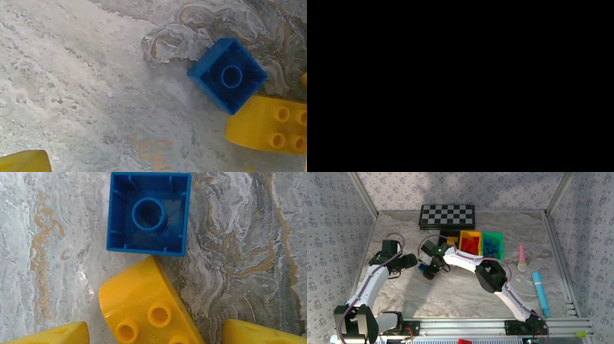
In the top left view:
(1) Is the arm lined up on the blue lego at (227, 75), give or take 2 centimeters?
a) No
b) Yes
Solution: a
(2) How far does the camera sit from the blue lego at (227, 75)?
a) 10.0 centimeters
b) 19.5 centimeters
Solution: b
